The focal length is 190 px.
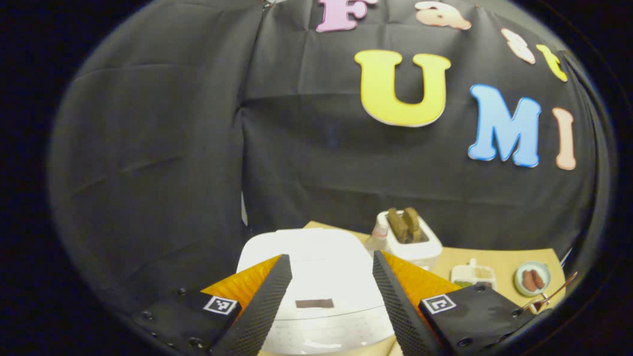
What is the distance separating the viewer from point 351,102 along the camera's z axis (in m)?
0.625

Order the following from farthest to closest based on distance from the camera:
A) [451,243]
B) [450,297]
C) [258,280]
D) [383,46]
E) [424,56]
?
[451,243], [383,46], [424,56], [258,280], [450,297]

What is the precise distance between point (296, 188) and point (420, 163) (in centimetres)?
50.9

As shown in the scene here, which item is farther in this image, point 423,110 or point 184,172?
point 184,172

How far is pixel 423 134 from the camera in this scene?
562mm

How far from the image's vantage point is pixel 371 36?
0.526 metres

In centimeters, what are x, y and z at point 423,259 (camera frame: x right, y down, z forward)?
(23.6, 21.2, 34.3)

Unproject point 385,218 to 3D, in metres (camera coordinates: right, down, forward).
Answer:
(0.196, 0.134, 0.512)

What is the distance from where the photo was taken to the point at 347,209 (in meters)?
0.750

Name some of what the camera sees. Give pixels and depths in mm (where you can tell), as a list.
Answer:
- dark button [313, 302]
- white rice cooker [318, 266]
- white chopstick holder [411, 247]: 376 mm

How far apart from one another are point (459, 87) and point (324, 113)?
52.4 cm

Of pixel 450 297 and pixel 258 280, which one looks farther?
pixel 258 280

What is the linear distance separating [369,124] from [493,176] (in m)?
0.530

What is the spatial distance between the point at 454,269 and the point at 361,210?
0.439 meters

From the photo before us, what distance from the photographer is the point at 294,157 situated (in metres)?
0.770

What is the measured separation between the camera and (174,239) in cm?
55.9

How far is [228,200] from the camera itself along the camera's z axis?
0.803 meters

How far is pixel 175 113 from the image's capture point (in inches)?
20.36
